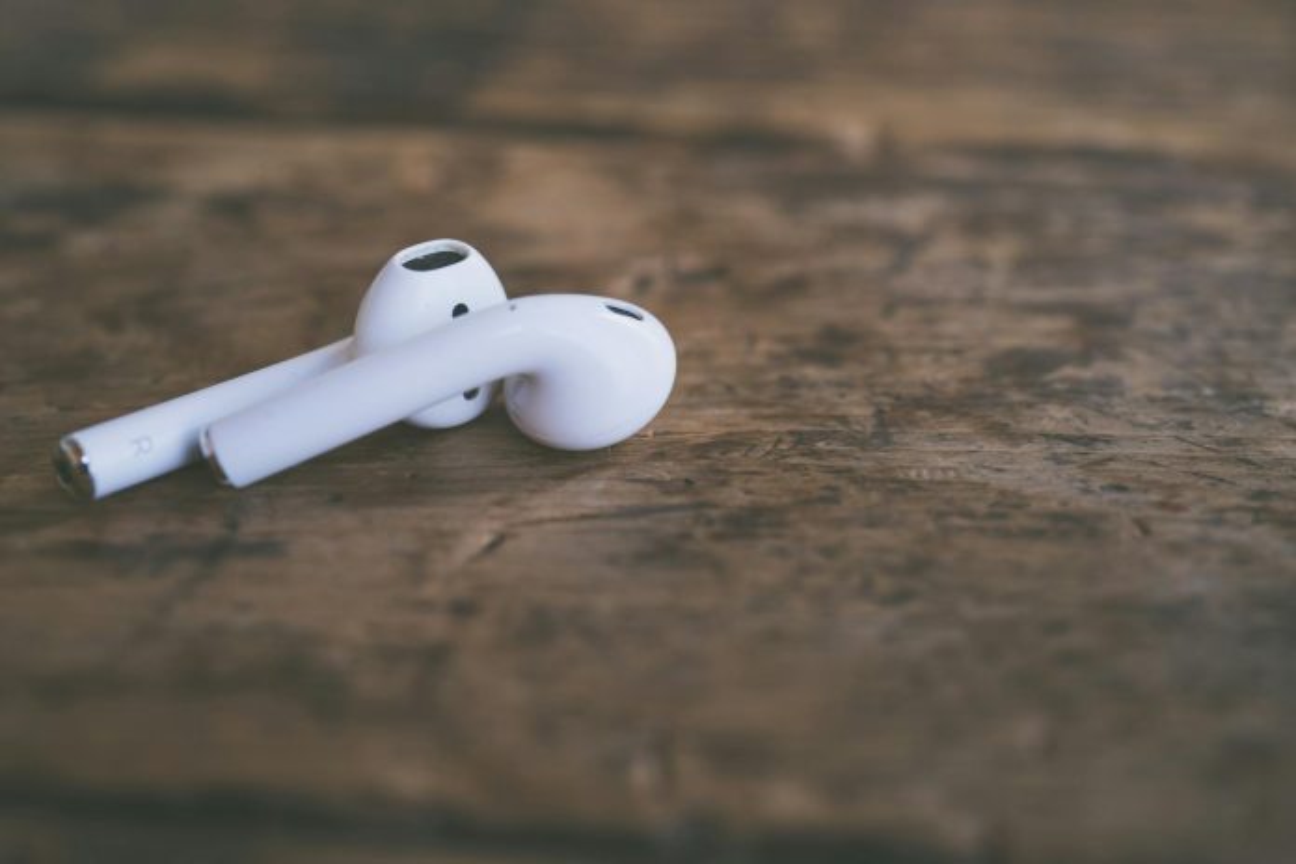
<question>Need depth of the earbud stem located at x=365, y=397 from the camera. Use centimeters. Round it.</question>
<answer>The camera is 16 cm from the earbud stem located at x=365, y=397.</answer>
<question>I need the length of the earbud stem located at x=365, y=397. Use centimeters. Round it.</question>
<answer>close to 3 cm</answer>
